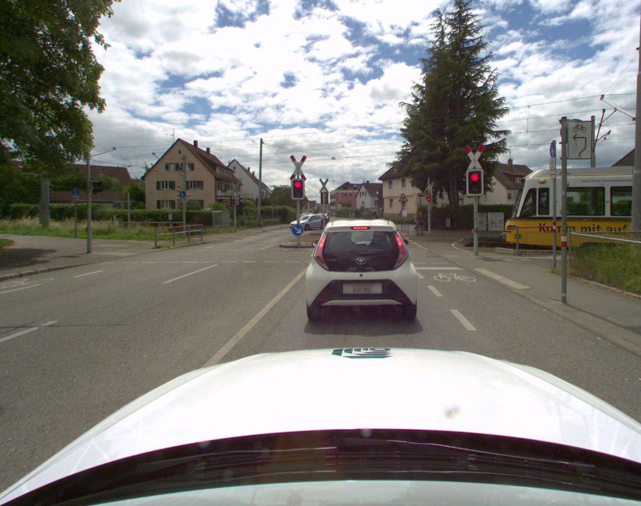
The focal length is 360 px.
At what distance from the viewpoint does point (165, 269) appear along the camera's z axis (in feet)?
36.6

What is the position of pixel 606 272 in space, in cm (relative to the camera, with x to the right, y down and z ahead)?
(580, 40, 679)

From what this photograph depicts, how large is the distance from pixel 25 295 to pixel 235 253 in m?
7.59

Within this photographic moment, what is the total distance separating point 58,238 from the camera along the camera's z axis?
22.8 meters

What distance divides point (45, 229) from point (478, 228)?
30.3m

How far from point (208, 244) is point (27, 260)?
8605mm

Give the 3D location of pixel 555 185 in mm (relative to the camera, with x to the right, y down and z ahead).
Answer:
(9999, -2784, 14010)

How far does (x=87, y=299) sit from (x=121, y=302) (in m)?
0.90

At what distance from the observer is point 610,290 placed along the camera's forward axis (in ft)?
20.7

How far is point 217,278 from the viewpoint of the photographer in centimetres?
919

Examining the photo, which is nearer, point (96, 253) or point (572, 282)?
point (572, 282)

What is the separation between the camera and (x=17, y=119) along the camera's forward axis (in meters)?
10.7

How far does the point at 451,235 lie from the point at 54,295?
21469 millimetres

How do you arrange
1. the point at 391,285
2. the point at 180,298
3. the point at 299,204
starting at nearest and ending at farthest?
the point at 391,285 → the point at 180,298 → the point at 299,204

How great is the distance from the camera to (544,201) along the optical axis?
46.7 ft

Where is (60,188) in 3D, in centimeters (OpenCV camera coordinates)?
(-4543, -1155, 6739)

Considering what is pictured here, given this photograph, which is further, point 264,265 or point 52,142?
point 52,142

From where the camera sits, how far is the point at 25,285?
9.28 m

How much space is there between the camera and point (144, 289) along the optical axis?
8.06 meters

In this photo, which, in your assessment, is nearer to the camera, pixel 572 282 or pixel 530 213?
pixel 572 282

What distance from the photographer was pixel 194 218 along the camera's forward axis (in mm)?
35388

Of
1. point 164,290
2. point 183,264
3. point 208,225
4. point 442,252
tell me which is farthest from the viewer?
point 208,225

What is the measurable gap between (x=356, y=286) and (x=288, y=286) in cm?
308
